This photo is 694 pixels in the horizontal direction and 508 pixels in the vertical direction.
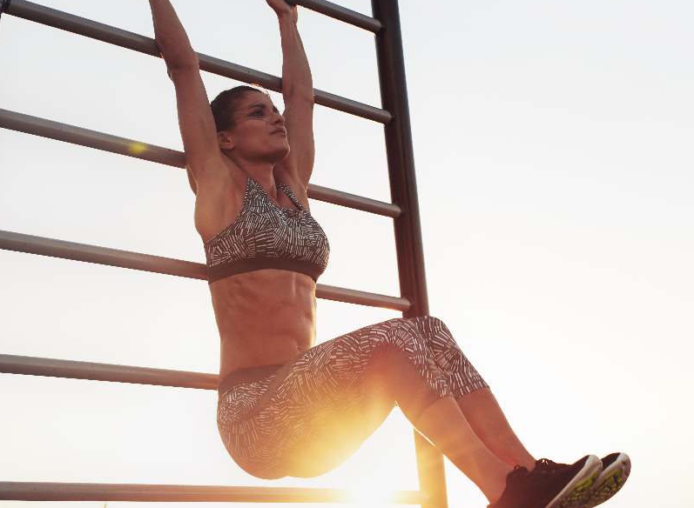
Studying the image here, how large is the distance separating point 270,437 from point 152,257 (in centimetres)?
54

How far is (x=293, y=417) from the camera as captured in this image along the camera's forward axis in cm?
206

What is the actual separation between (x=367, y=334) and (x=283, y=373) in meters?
0.24

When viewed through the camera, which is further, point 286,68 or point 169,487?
point 286,68

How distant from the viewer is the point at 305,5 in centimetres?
285

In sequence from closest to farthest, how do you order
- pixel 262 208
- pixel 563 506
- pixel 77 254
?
1. pixel 563 506
2. pixel 77 254
3. pixel 262 208

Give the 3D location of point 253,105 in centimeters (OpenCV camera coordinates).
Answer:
(-28, -45, 263)

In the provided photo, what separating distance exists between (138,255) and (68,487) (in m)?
0.60

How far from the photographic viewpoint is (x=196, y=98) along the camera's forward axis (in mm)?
2416

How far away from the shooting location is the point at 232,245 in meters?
2.35

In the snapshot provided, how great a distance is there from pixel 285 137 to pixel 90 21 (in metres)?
0.64

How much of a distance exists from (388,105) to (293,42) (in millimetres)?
383

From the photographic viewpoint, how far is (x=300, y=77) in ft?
9.30

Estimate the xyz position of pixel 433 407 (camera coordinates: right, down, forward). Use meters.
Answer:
(0.19, 0.34, 1.89)

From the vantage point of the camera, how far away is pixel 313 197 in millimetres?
2628

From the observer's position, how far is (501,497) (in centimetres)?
176

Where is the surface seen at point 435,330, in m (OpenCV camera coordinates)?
(0.22, 0.19, 2.07)

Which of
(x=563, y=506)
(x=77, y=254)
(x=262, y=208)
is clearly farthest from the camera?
(x=262, y=208)

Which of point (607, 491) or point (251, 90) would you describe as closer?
point (607, 491)

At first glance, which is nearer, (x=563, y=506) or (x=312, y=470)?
(x=563, y=506)

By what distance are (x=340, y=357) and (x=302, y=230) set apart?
1.90 feet

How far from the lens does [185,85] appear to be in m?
2.40

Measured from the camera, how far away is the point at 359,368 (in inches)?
77.2
